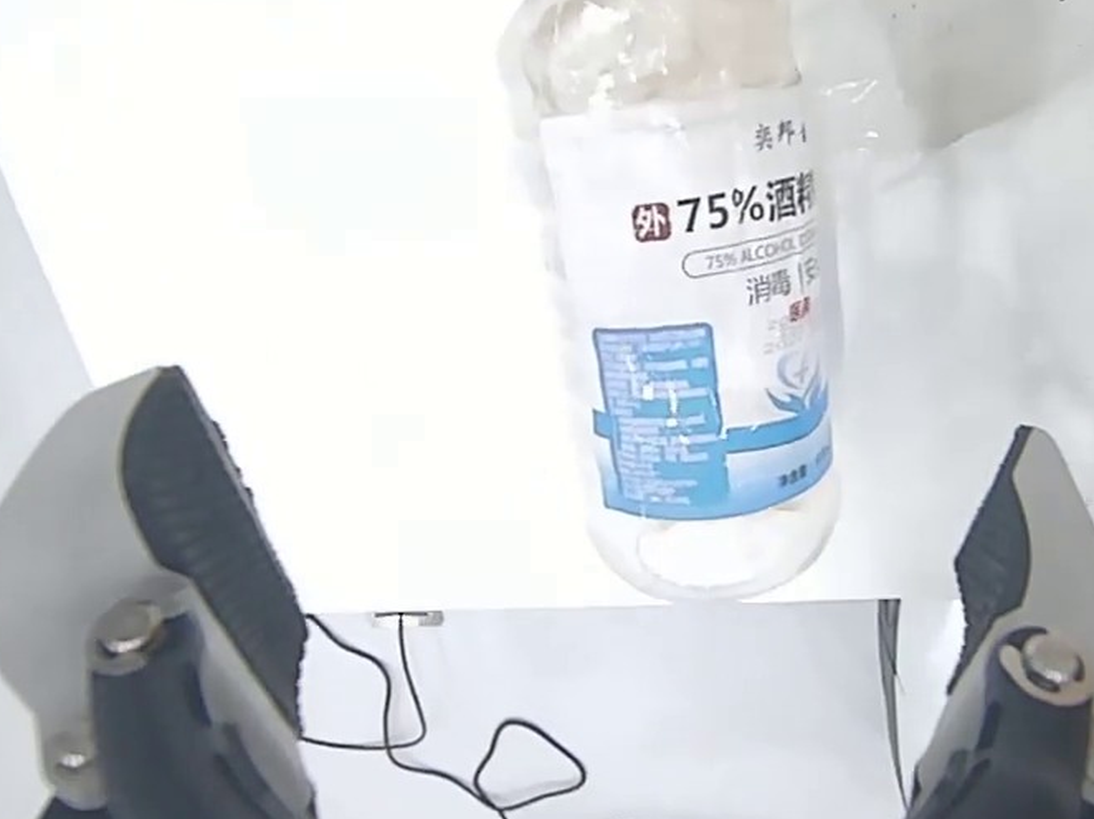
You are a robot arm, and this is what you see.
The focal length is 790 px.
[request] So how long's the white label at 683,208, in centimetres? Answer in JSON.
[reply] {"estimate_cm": 8.8}
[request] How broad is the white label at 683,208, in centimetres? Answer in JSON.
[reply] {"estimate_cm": 5.8}
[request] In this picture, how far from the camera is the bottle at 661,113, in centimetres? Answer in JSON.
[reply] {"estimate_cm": 14.8}
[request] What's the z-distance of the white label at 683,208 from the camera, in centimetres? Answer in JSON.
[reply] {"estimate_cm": 15.4}
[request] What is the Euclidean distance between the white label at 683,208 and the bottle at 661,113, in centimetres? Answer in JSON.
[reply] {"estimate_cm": 1.8}
